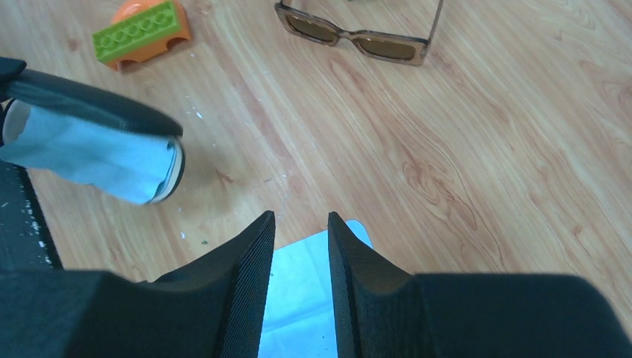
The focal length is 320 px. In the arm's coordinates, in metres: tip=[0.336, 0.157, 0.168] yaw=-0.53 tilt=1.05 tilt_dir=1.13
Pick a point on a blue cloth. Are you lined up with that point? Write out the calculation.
Blue cloth: pixel (299, 328)
Where the gripper would land if it went straight down: (331, 227)
Gap right in the image ≈ -0.031 m
Gap up in the image ≈ -0.090 m
Image right, in the arm's axes = (cos(yaw), sin(yaw)) = (cos(-0.53), sin(-0.53)) = (0.863, -0.506)
Image up, in the arm's axes = (-sin(yaw), cos(yaw)) = (0.506, 0.863)
Move = gap right × image right + gap up × image up = -0.031 × (0.863, -0.506) + (-0.090) × (0.506, 0.863) = (-0.072, -0.062) m
New position = tip + move = (0.336, 0.157) + (-0.072, -0.062) = (0.264, 0.095) m
Distance to move = √((-0.072)² + (-0.062)²) = 0.095 m
Lined up (within 0.02 m)? 0.095 ≥ 0.02, so no
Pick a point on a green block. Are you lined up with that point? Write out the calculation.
Green block: pixel (154, 24)
Where the gripper would land if it went straight down: (331, 227)
Gap right in the image ≈ -0.181 m
Gap up in the image ≈ 0.207 m
Image right, in the arm's axes = (cos(yaw), sin(yaw)) = (cos(-0.53), sin(-0.53)) = (0.863, -0.506)
Image up, in the arm's axes = (-sin(yaw), cos(yaw)) = (0.506, 0.863)
Move = gap right × image right + gap up × image up = -0.181 × (0.863, -0.506) + 0.207 × (0.506, 0.863) = (-0.051, 0.270) m
New position = tip + move = (0.336, 0.157) + (-0.051, 0.270) = (0.285, 0.427) m
Distance to move = √((-0.051)² + 0.270²) = 0.275 m
Lined up (within 0.02 m)? 0.275 ≥ 0.02, so no
